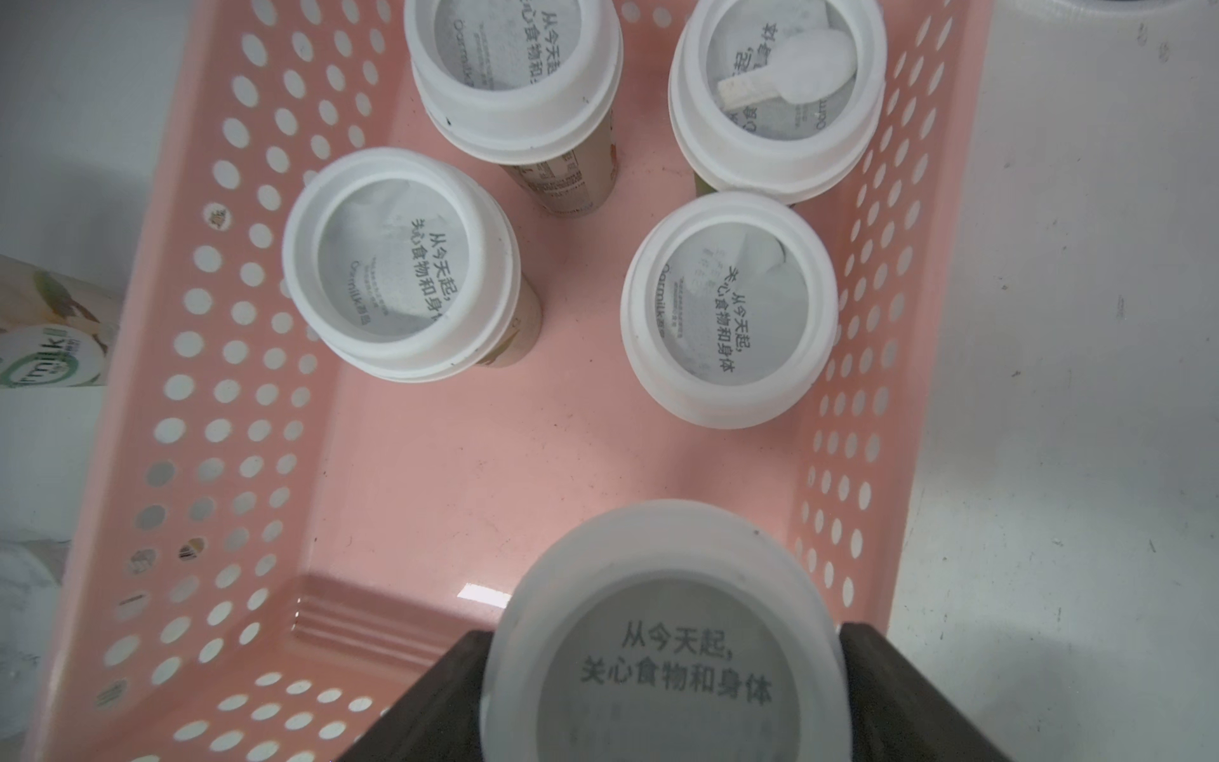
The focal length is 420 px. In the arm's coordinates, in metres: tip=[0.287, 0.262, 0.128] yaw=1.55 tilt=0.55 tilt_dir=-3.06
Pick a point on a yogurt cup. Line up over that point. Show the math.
Yogurt cup: at (514, 67)
Where the gripper would land: (662, 529)
Gap right in the image ≈ -0.051 m
Gap up in the image ≈ 0.159 m
Image right, in the arm's axes = (cos(yaw), sin(yaw)) = (cos(1.55), sin(1.55)) = (0.021, 1.000)
Image up, in the arm's axes = (-sin(yaw), cos(yaw)) = (-1.000, 0.021)
Move = gap right × image right + gap up × image up = -0.051 × (0.021, 1.000) + 0.159 × (-1.000, 0.021) = (-0.160, -0.048) m
Target = tip + move = (0.287, 0.262) + (-0.160, -0.048) = (0.127, 0.214) m
Distance to move = √((-0.160)² + (-0.048)²) = 0.167 m
Already lined up (within 0.02 m)? 0.167 ≥ 0.02, so no
